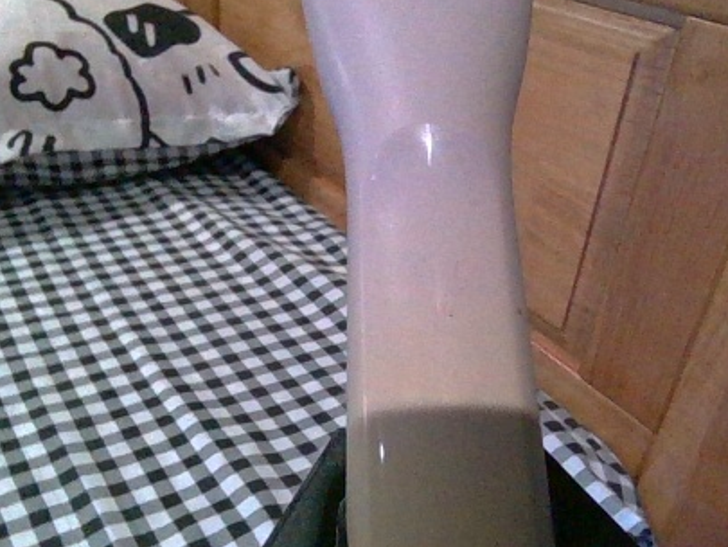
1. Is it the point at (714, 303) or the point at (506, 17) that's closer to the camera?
point at (506, 17)
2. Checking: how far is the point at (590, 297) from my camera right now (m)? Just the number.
0.469
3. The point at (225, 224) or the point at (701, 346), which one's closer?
point at (701, 346)
